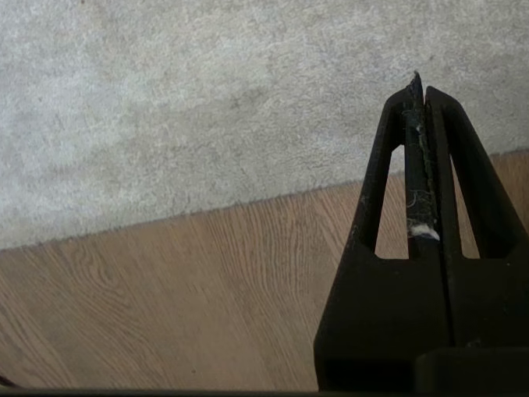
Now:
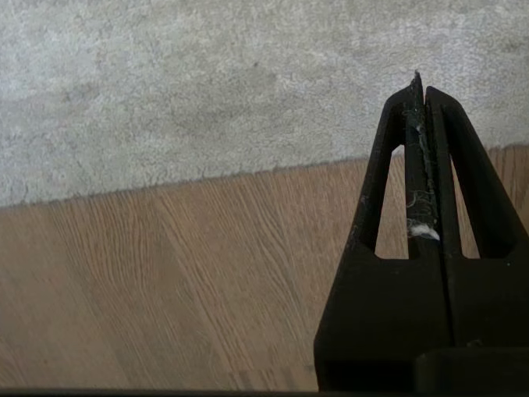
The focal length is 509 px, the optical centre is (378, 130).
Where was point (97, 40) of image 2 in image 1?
[269, 43]
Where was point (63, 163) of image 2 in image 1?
[227, 171]
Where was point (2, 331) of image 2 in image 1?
[153, 342]
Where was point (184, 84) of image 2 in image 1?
[356, 83]
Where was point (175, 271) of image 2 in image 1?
[330, 274]
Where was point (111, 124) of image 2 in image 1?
[278, 128]
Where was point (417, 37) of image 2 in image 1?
out of view
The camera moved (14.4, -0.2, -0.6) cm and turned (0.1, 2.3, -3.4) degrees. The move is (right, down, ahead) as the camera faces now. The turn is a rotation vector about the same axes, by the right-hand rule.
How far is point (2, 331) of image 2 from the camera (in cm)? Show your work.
Same point in image 1: (153, 342)
Lens distortion: too large to triangulate
Estimated depth ≈ 62.0 cm
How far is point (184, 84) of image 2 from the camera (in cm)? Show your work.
Same point in image 1: (356, 83)
Lens distortion: small
With the camera's turn undone = (356, 83) rotated by (-0.1, -2.3, 3.4) degrees = (338, 82)
Disparity in x = 338 - 184 = 154 px
Pixels from centre = 338 - 378 = -40 px
Depth = (focal length * move right - pixels from centre * move ahead) / disparity = (509 * 14.4 - (-40) * (-0.6)) / 154 = (7329.6 - 24) / 154 = 7305.6 / 154 = 47.4 cm
